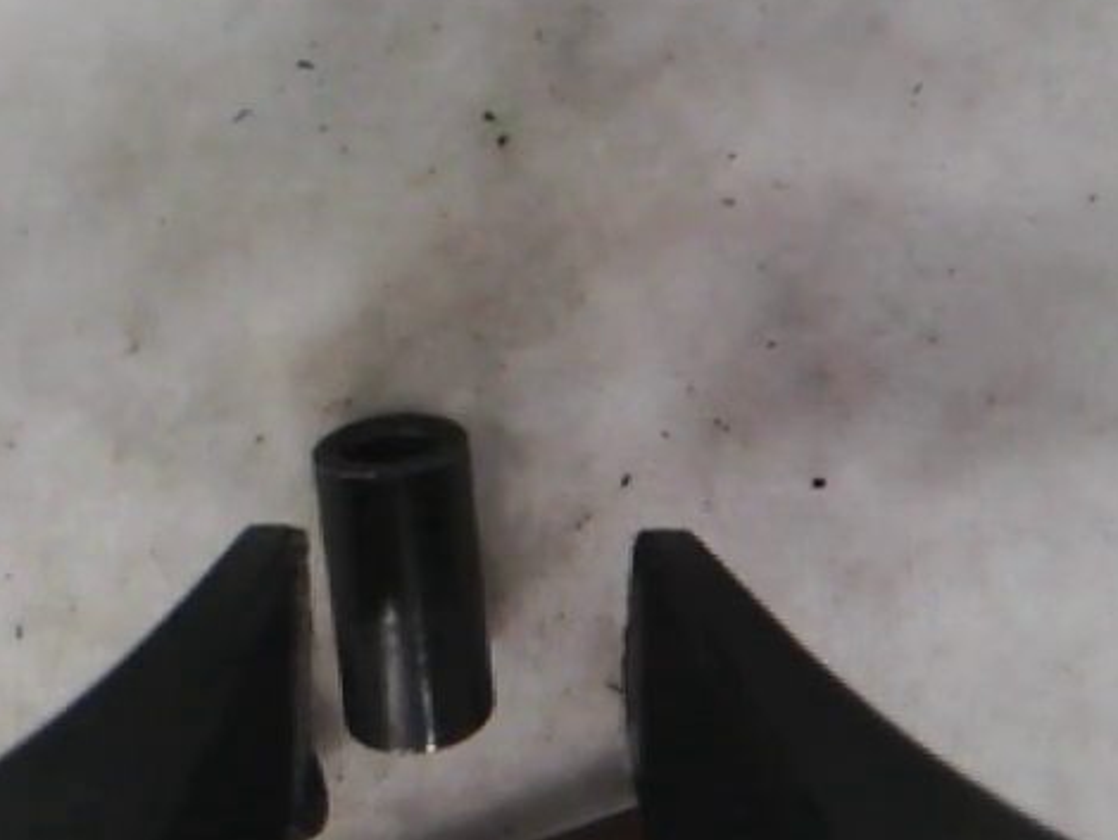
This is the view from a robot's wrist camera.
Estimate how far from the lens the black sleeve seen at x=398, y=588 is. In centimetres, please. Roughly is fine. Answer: around 13 cm
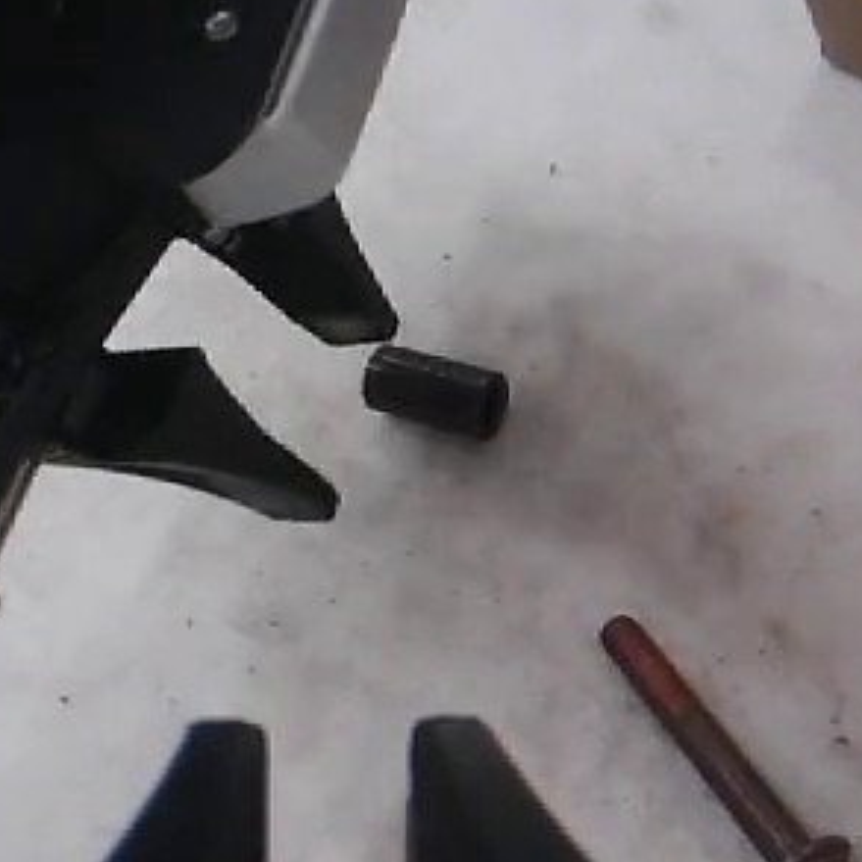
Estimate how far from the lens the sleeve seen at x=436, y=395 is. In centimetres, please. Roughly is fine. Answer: around 36 cm
